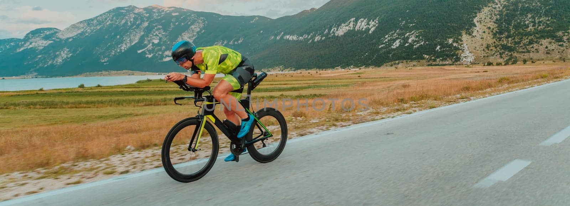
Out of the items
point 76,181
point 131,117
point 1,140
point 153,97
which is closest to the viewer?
point 76,181

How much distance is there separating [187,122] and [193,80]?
0.50 meters

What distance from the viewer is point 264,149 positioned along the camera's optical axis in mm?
5012

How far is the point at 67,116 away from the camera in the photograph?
30.8 m

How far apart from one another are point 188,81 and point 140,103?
39.2 metres

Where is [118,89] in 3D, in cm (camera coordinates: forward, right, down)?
(6869, -3323, -278)

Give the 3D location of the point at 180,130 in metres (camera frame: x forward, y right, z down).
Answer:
(3.95, -1.20, 0.32)

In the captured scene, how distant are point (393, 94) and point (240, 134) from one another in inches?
617

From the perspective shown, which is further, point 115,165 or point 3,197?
point 115,165

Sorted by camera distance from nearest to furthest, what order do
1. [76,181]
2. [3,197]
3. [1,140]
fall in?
1. [3,197]
2. [76,181]
3. [1,140]

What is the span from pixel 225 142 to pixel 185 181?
9.55 ft

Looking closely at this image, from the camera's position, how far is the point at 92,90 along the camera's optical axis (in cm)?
6862

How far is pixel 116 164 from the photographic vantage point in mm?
5457

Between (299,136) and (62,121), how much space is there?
2743 centimetres

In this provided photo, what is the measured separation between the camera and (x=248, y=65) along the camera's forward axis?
15.3 feet

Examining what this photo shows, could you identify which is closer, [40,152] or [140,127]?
[40,152]

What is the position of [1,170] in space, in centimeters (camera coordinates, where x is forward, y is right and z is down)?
(540, -445, 106)

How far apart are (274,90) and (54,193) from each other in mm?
46375

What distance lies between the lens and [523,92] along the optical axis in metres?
15.8

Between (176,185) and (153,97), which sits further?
(153,97)

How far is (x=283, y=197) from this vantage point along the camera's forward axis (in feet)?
11.1

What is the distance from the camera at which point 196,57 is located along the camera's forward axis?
408 cm

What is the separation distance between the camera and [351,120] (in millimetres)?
9523
